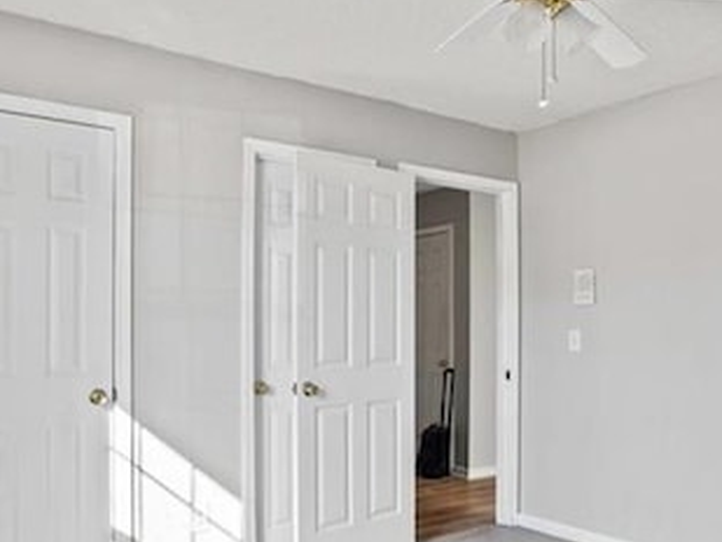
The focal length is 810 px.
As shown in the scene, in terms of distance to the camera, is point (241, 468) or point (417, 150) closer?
point (241, 468)

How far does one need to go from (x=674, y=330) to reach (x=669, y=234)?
0.48m

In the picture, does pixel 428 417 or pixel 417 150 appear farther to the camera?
pixel 428 417

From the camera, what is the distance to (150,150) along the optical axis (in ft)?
11.9

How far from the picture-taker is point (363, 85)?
4086 mm

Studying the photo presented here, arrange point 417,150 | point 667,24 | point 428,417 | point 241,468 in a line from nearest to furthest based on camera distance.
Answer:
point 667,24 → point 241,468 → point 417,150 → point 428,417

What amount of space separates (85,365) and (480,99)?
2.32 metres

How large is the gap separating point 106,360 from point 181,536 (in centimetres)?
84

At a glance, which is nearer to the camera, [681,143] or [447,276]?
[681,143]

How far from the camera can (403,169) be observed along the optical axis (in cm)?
440

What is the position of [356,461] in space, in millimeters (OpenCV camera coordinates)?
(-15, 954, 4013)

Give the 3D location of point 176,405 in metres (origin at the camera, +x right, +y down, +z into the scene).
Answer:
(-0.79, 0.59, 3.57)

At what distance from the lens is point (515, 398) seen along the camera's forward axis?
4759 mm

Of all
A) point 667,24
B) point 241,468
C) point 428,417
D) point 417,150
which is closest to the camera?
point 667,24

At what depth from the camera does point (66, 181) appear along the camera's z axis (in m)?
3.40

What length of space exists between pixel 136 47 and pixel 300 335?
1.44 meters

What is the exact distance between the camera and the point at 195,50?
3.67m

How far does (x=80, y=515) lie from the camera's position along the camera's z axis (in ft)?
10.9

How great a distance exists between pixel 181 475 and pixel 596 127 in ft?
9.18

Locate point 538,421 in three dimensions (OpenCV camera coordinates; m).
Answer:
(1.06, 0.89, 4.65)

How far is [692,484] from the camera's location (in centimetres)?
372

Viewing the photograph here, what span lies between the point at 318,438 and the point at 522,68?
198 centimetres

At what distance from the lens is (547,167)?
4.70 m
